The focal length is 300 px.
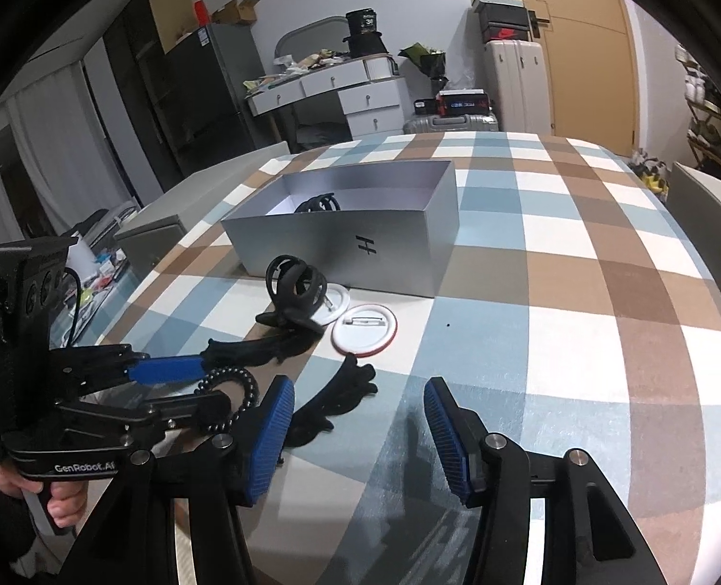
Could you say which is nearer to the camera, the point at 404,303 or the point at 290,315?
the point at 290,315

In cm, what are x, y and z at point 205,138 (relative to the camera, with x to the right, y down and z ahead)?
(-117.1, -118.5, 179.5)

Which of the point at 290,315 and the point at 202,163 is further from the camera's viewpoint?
the point at 202,163

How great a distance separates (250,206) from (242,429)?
234mm

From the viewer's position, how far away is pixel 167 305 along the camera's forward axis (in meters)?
0.285

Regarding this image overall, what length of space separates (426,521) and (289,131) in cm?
231.8

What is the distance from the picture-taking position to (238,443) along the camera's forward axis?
72 millimetres

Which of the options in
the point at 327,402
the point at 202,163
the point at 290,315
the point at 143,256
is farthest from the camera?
the point at 202,163

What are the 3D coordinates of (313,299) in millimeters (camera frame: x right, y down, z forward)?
(-30, 5, 192)

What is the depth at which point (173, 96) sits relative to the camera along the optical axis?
1.578m

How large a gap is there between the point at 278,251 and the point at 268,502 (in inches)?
7.09

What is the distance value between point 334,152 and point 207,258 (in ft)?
1.277

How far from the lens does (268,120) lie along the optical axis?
1.794 m

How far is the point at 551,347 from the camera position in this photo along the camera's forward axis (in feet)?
0.463

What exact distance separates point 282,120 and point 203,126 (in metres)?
0.605

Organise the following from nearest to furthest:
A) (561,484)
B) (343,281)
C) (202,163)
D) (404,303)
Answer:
1. (561,484)
2. (404,303)
3. (343,281)
4. (202,163)

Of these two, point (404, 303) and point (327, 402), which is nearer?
point (327, 402)

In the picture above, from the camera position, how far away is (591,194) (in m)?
0.253

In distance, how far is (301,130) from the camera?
185.1cm

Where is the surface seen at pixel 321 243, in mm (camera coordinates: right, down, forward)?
(-27, -34, 203)

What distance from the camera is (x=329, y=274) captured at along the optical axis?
223 millimetres

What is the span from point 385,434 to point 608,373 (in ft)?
0.423

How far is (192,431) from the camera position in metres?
0.153
